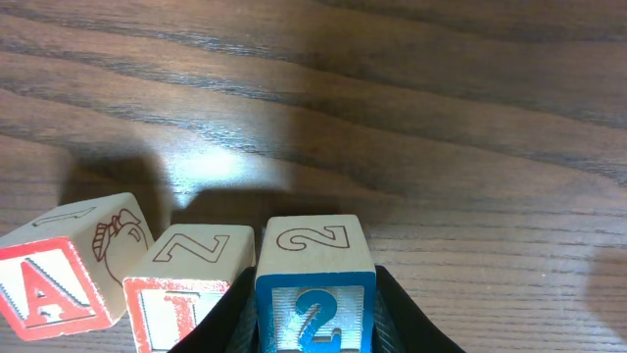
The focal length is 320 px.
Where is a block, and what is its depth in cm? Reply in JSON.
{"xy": [316, 275], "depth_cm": 7.7}
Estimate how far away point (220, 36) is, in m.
0.09
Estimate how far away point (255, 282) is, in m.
0.08
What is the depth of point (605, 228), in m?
0.11
